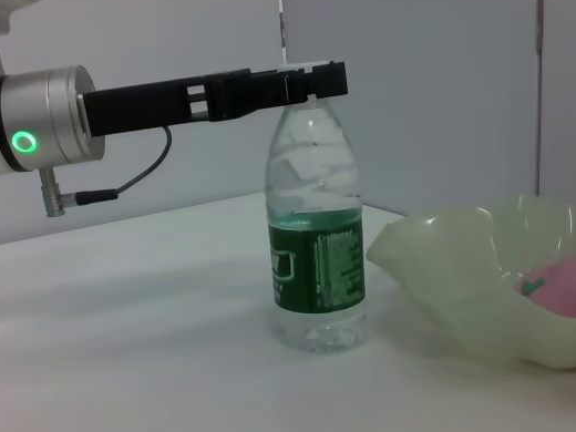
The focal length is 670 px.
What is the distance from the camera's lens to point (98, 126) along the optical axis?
1.281ft

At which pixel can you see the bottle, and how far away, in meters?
(317,239), 0.400 meters

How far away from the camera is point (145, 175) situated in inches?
32.49

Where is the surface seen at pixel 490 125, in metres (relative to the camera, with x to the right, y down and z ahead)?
(0.176, -0.079, 0.593)

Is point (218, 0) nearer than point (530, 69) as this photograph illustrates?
No

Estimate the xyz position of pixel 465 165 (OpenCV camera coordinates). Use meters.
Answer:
(0.165, -0.047, 0.631)

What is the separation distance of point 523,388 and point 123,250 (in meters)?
0.434

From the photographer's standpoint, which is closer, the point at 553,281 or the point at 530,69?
the point at 553,281

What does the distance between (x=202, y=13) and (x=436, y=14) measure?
0.319 m

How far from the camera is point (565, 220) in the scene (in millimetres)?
509

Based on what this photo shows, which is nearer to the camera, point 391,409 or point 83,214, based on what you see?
point 391,409

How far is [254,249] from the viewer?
655mm

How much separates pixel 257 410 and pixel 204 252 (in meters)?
0.311

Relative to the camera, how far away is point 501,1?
1.818 feet

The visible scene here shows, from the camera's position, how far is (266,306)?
51.2 centimetres

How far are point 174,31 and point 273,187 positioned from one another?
473mm

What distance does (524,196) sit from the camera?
52.5 cm

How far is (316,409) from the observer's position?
1.197 ft
